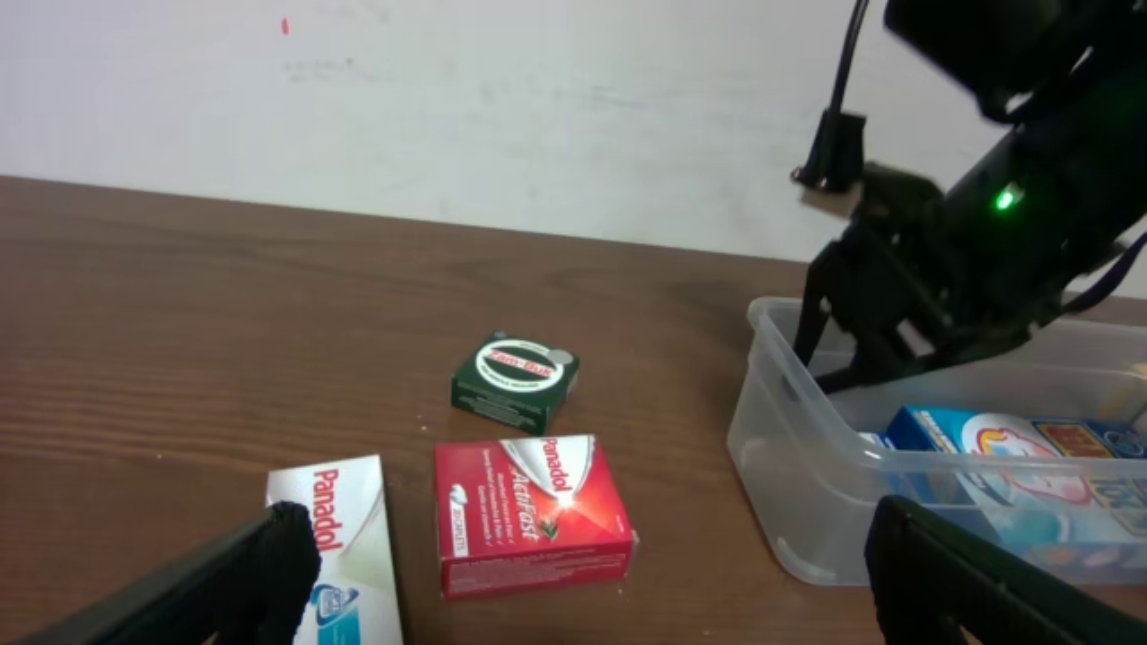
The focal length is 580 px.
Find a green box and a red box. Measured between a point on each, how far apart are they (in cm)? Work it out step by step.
Green box: pixel (511, 384), depth ≈ 35.7 cm
Red box: pixel (534, 531), depth ≈ 26.1 cm
Offset in the image plane ≈ 6.0 cm
Depth offset = 35.7 − 26.1 = 9.6 cm
Total distance = √(offset in the image plane² + depth offset²) = √(6.0² + 9.6²) = 11.3 cm
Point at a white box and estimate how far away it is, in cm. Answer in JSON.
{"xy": [352, 608], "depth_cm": 22.1}
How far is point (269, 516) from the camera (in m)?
0.085
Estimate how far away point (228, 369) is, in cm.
36.8
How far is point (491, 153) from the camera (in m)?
0.571
